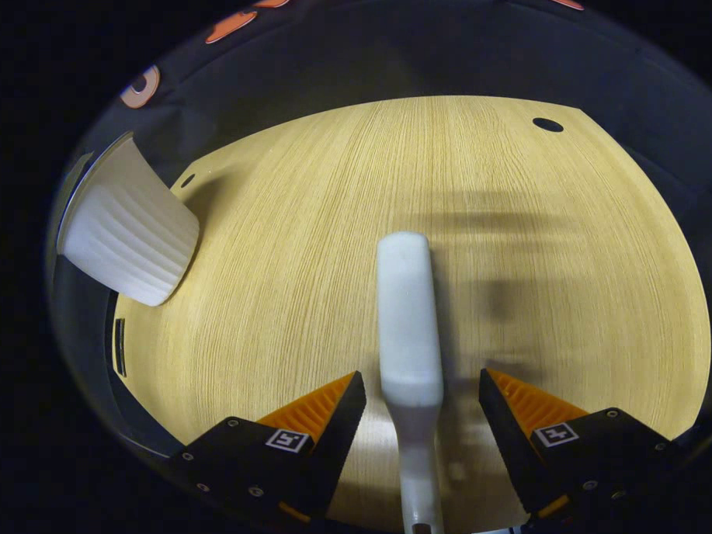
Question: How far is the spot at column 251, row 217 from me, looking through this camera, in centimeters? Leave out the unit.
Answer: 27.3

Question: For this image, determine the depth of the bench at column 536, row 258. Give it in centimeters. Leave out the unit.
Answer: 14.4

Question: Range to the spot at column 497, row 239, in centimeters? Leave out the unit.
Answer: 16.2

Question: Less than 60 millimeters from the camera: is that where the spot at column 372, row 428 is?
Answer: no

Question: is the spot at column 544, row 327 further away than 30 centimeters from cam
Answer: no

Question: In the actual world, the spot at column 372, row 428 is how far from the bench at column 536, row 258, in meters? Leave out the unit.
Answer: 0.177

